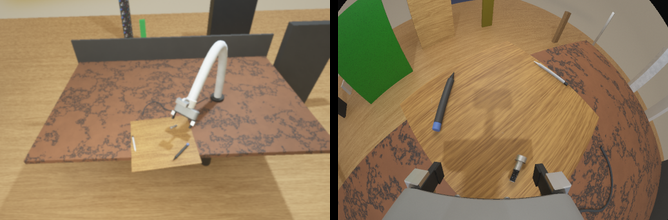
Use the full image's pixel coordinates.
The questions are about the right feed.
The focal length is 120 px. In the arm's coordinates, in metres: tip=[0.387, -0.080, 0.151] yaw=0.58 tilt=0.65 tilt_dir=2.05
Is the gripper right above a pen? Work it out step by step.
Pen: pixel (552, 73)
Going straight down, the gripper lands at: (486, 171)
Gap right in the picture ~ 0.154 m
Gap up in the picture ~ 0.219 m
Picture right, in the arm's axes = (cos(yaw), sin(yaw)) = (cos(0.58), sin(0.58)) = (0.836, 0.548)
Picture up, in the arm's axes = (-sin(yaw), cos(yaw)) = (-0.548, 0.836)
Move = gap right * picture right + gap up * picture up = 0.154 * (0.836, 0.548) + 0.219 * (-0.548, 0.836) = (0.009, 0.267) m
Goal = tip + move = (0.387, -0.080) + (0.009, 0.267) = (0.396, 0.187) m
Length of the move = sqrt(0.009**2 + 0.267**2) = 0.267 m
Lined up (within 0.02 m)? 0.267 >= 0.02, so no
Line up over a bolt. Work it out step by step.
Bolt: pixel (518, 166)
Going straight down, the gripper lands at: (486, 171)
Gap right in the picture ~ 0.047 m
Gap up in the picture ~ 0.008 m
Picture right, in the arm's axes = (cos(yaw), sin(yaw)) = (cos(0.58), sin(0.58)) = (0.836, 0.548)
Picture up, in the arm's axes = (-sin(yaw), cos(yaw)) = (-0.548, 0.836)
Move = gap right * picture right + gap up * picture up = 0.047 * (0.836, 0.548) + 0.008 * (-0.548, 0.836) = (0.035, 0.032) m
Goal = tip + move = (0.387, -0.080) + (0.035, 0.032) = (0.422, -0.048) m
Length of the move = sqrt(0.035**2 + 0.032**2) = 0.047 m
Lined up already (within 0.02 m)? 0.047 >= 0.02, so no
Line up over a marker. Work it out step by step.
Marker: pixel (443, 104)
Going straight down, the gripper lands at: (486, 171)
Gap right in the picture ~ -0.083 m
Gap up in the picture ~ 0.109 m
Picture right, in the arm's axes = (cos(yaw), sin(yaw)) = (cos(0.58), sin(0.58)) = (0.836, 0.548)
Picture up, in the arm's axes = (-sin(yaw), cos(yaw)) = (-0.548, 0.836)
Move = gap right * picture right + gap up * picture up = -0.083 * (0.836, 0.548) + 0.109 * (-0.548, 0.836) = (-0.129, 0.046) m
Goal = tip + move = (0.387, -0.080) + (-0.129, 0.046) = (0.258, -0.034) m
Length of the move = sqrt((-0.129)**2 + 0.046**2) = 0.137 m
Lined up already (within 0.02 m)? 0.137 >= 0.02, so no
